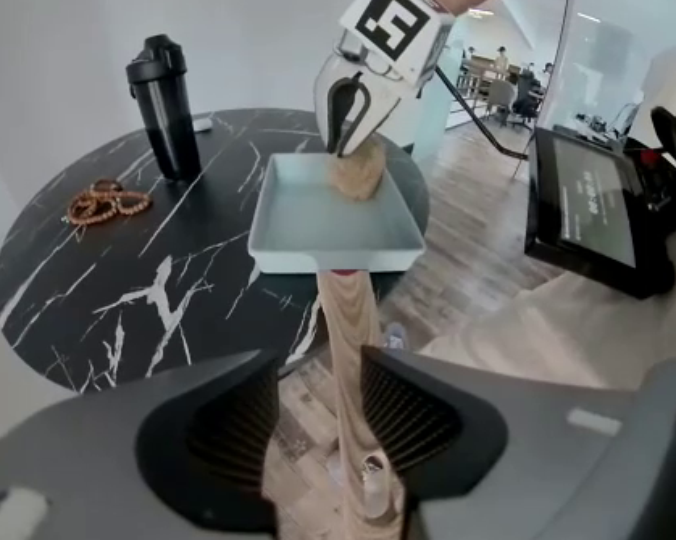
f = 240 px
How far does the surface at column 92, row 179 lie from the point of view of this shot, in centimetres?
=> 32.0cm
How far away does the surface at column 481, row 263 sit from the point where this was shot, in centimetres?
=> 124.4cm
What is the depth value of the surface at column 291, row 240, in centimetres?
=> 25.6cm
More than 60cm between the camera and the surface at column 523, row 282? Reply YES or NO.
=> YES
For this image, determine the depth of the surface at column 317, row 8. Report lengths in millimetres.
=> 718mm
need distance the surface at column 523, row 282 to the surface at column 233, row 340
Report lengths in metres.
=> 1.476m
